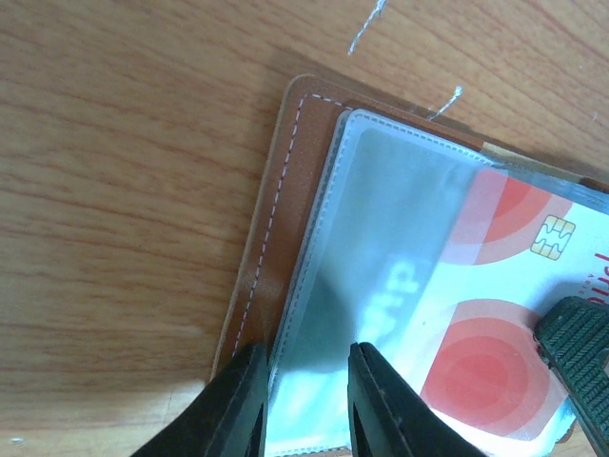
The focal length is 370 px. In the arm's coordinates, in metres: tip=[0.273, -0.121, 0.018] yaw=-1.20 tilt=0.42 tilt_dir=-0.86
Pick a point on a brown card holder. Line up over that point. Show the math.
Brown card holder: at (314, 104)
Spot straight below the gripper: (304, 363)
Gap right in the image ≈ 0.004 m
Gap up in the image ≈ 0.064 m
Image right, in the arm's axes = (cos(yaw), sin(yaw)) = (cos(-1.20), sin(-1.20)) = (0.362, -0.932)
Image up, in the arm's axes = (-sin(yaw), cos(yaw)) = (0.932, 0.362)
Move = gap right × image right + gap up × image up = 0.004 × (0.362, -0.932) + 0.064 × (0.932, 0.362) = (0.061, 0.019) m
Target = tip + move = (0.273, -0.121) + (0.061, 0.019) = (0.334, -0.102) m
Distance to move = √(0.061² + 0.019²) = 0.064 m
Already lined up (within 0.02 m)? 0.064 ≥ 0.02, so no
